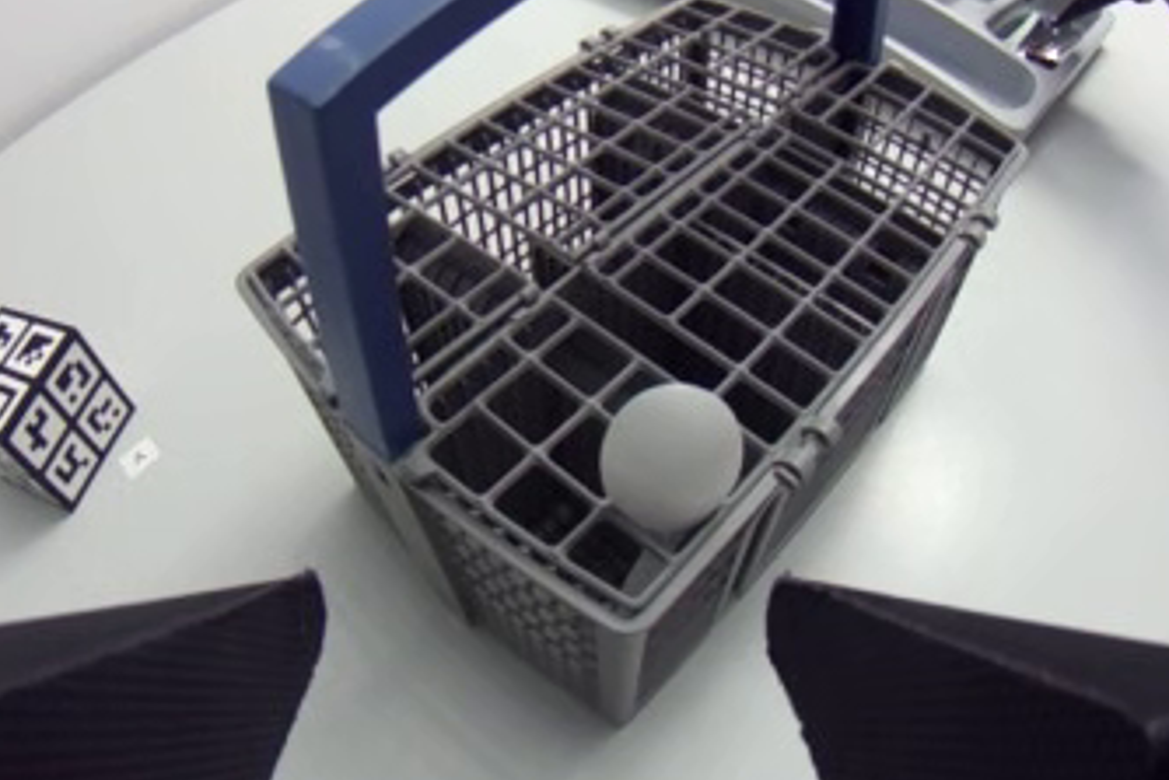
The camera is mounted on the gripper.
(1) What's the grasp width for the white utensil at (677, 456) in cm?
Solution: 2.9
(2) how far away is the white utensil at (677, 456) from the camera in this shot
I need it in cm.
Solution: 14.2
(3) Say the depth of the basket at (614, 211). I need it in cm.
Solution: 21.5
